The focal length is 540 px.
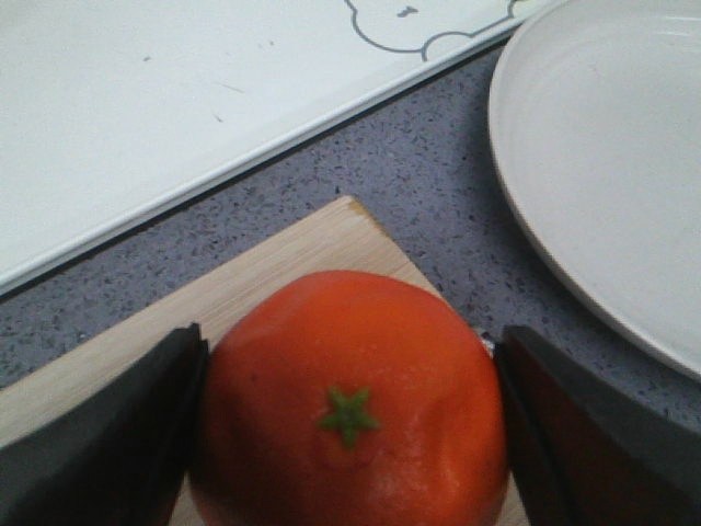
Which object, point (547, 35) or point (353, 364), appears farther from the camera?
point (547, 35)

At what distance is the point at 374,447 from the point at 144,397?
0.04 m

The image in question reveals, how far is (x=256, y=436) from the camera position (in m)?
0.09

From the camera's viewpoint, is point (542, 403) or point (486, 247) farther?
point (486, 247)

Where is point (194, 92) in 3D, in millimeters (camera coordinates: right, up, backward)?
(-62, 59, -216)

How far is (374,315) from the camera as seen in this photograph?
3.98 inches

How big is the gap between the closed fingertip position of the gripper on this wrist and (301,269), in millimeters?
58

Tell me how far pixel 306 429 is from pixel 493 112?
145 millimetres

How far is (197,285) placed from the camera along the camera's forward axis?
16.1 centimetres

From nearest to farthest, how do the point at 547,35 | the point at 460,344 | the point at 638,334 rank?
the point at 460,344 → the point at 638,334 → the point at 547,35

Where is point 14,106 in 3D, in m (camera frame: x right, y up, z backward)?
(-0.127, 0.051, -0.206)

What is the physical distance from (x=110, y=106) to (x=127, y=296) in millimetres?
81

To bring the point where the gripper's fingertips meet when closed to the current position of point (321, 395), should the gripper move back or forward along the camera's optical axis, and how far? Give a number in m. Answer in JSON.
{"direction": "back", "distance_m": 0.027}

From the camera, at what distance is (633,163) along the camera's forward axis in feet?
0.72

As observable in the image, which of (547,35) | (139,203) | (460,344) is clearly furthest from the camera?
(547,35)

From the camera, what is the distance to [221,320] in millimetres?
156

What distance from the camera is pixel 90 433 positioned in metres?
0.07

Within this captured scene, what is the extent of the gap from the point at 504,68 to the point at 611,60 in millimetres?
68

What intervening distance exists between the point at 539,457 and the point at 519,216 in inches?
3.82

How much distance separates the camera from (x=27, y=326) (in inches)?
6.49

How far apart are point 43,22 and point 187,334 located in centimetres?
19.0

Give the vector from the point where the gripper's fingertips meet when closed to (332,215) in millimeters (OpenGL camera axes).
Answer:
(-6, 41, -62)

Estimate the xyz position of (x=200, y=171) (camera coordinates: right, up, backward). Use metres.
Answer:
(-0.054, 0.025, -0.194)

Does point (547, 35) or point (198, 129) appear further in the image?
point (547, 35)

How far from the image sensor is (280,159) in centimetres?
20.6

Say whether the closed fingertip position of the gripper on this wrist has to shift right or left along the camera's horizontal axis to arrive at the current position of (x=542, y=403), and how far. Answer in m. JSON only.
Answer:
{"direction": "right", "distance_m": 0.033}

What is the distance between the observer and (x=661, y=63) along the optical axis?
0.24 m
